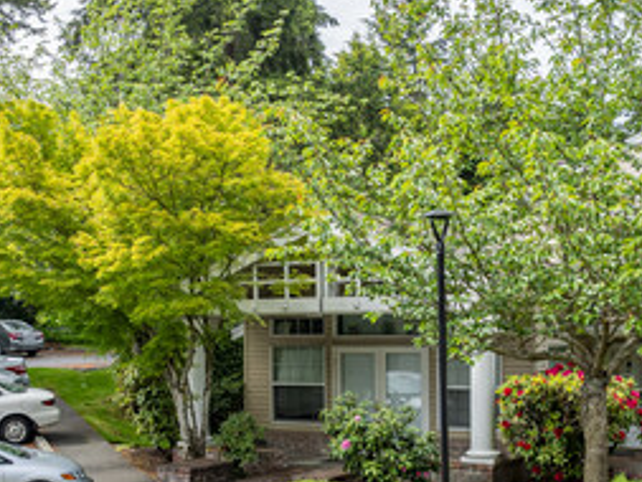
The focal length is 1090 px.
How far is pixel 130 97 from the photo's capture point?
953 inches

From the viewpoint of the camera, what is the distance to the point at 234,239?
16.6 metres

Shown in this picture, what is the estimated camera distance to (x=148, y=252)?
16.0 meters

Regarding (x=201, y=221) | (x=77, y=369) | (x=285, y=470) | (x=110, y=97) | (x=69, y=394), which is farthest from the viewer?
(x=77, y=369)

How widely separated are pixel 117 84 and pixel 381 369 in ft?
31.0

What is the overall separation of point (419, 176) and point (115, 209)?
588 centimetres

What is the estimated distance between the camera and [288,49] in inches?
1423

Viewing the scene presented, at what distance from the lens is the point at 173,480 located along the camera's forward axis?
58.2 ft

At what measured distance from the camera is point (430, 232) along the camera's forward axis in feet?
41.8

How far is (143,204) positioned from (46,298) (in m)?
2.88

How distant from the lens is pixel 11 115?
722 inches

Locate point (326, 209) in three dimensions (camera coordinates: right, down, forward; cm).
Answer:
(6, -38, 1340)

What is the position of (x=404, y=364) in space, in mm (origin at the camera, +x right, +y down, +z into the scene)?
(1563, 2305, 20281)

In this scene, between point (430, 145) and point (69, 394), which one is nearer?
point (430, 145)

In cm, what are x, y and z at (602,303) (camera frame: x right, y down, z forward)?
(305, 68, 1180)

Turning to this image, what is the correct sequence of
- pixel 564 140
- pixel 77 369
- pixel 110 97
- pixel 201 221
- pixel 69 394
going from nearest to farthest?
1. pixel 564 140
2. pixel 201 221
3. pixel 110 97
4. pixel 69 394
5. pixel 77 369

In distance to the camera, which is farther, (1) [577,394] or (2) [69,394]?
(2) [69,394]

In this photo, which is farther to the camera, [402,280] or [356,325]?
[356,325]

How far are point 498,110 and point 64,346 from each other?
127ft

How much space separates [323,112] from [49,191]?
11027mm

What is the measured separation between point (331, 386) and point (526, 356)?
27.0 feet

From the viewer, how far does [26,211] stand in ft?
57.3

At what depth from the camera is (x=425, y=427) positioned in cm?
1982
